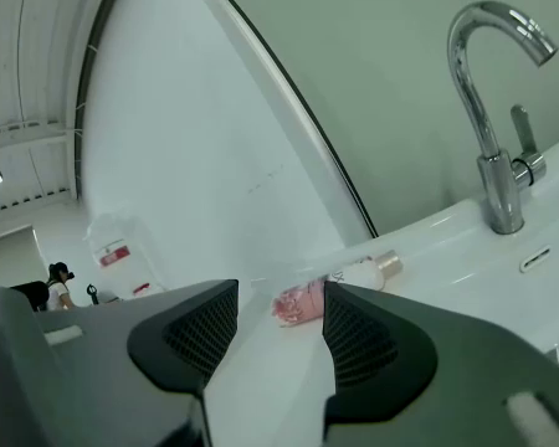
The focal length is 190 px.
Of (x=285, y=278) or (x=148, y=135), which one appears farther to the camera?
(x=148, y=135)

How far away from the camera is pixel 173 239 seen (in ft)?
2.280

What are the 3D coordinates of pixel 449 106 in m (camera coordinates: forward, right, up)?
(0.266, 0.365, 0.235)

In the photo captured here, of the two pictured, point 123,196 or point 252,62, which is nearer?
point 252,62

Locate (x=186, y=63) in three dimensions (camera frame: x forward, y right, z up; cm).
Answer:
(36.6, -25.6, 42.0)

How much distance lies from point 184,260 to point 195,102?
57.3 centimetres

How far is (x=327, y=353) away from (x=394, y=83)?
52.1cm

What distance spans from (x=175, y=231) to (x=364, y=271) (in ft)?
2.130

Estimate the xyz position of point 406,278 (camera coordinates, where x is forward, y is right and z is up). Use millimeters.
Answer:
(248, 187, -87)

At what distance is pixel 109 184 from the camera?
40.23 inches

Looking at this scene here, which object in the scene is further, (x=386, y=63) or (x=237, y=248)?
(x=237, y=248)

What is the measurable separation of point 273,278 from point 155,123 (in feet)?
2.044

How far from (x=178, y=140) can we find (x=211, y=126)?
0.161 m

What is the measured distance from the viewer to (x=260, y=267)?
491 mm

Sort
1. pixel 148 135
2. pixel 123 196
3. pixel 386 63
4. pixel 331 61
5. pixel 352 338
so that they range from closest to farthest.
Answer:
pixel 352 338 < pixel 386 63 < pixel 331 61 < pixel 148 135 < pixel 123 196

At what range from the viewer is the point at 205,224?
546 mm

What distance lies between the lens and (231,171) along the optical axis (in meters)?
0.420

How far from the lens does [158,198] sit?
25.78 inches

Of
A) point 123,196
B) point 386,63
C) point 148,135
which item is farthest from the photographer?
point 123,196

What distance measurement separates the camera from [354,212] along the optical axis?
0.444 metres

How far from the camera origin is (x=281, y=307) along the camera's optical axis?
0.314 metres

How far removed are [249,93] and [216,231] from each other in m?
0.372

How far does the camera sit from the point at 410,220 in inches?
15.78
